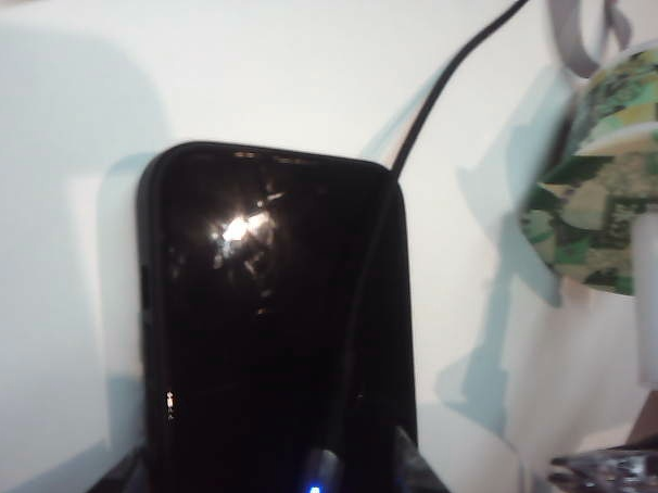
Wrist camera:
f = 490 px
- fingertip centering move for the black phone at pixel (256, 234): left: 1 cm; up: 3 cm
